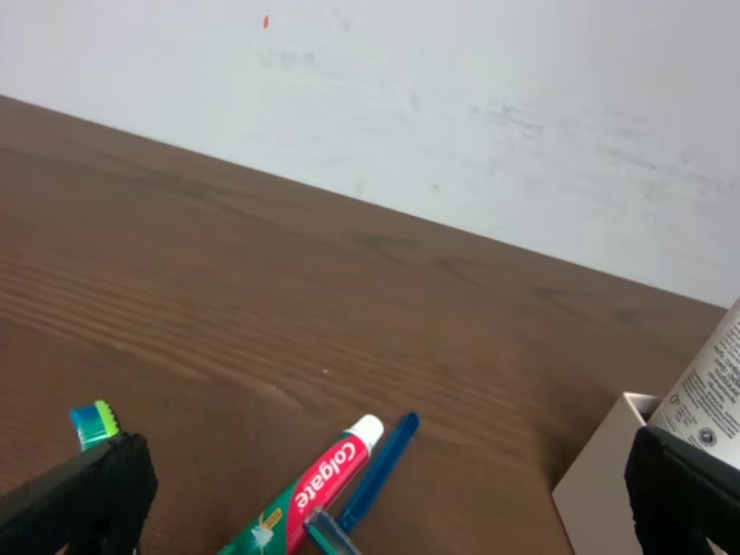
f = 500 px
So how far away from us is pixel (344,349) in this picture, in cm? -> It's 38.5 centimeters away.
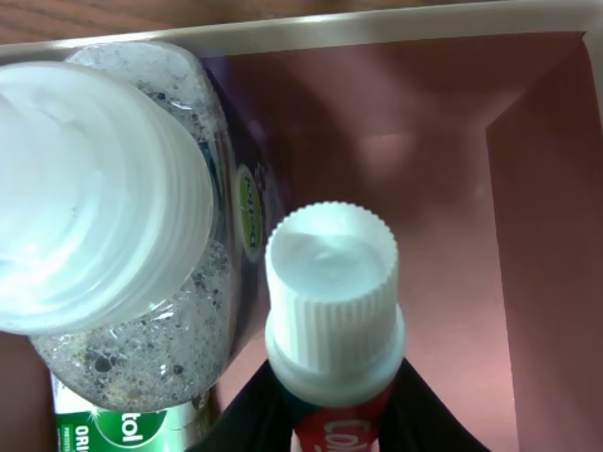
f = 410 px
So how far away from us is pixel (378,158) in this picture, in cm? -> It's 18.2 centimeters away.
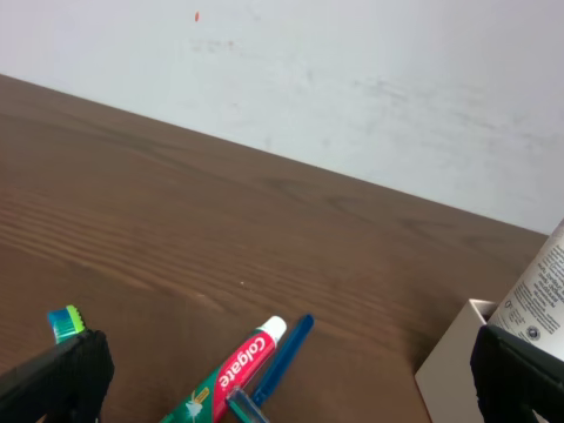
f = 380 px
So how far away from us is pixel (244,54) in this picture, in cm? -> It's 55.3 centimeters away.
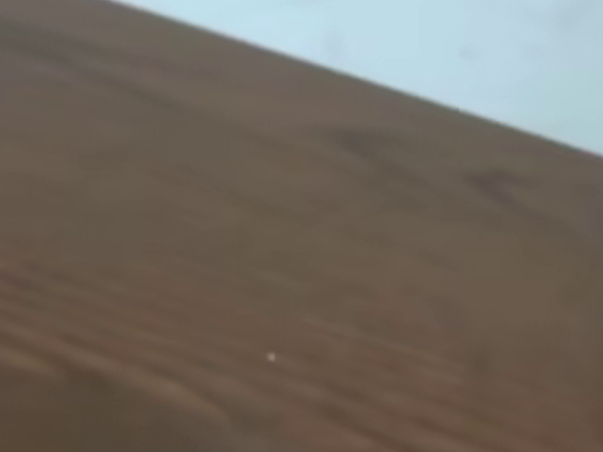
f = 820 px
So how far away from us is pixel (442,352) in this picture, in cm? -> It's 37.2 centimeters away.
